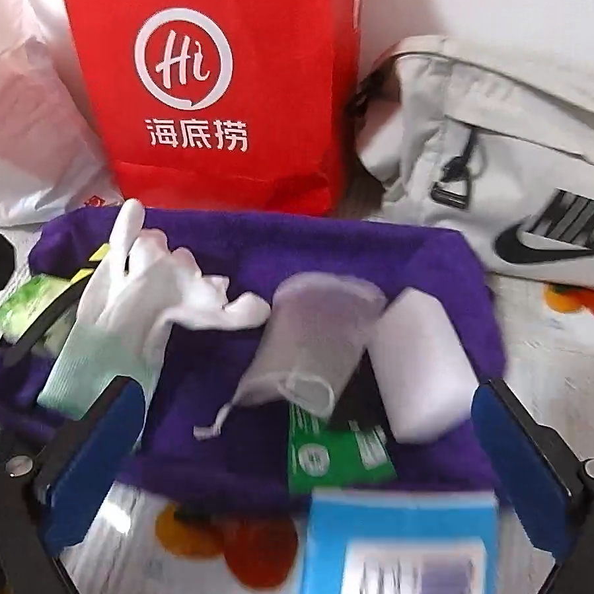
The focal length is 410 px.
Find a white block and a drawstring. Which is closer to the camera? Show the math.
White block: pixel (423, 366), depth ~ 20.7 cm
Drawstring: pixel (314, 339), depth ~ 25.1 cm
Compare the depths: 20.7 < 25.1
Closer: white block
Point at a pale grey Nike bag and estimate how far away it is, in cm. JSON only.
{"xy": [552, 187], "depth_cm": 25.9}
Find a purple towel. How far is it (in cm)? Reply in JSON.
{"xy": [314, 247], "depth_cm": 32.6}
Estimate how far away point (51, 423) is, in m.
0.225
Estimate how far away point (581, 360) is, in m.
0.267
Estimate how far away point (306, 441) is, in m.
0.206
